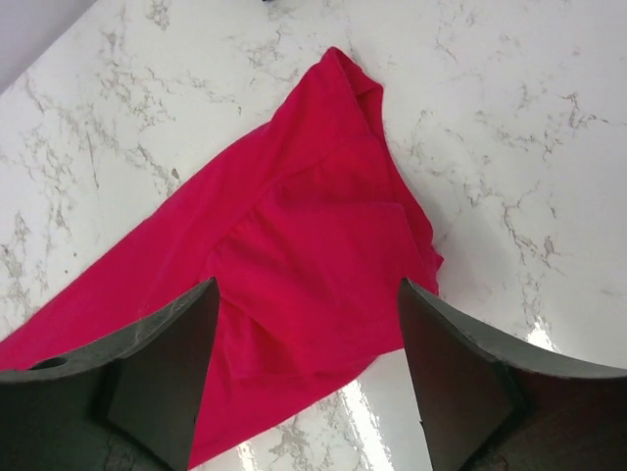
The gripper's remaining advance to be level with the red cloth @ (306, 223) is 4.4 inches.
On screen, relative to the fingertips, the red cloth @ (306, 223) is higher.
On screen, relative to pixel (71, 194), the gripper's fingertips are lower.
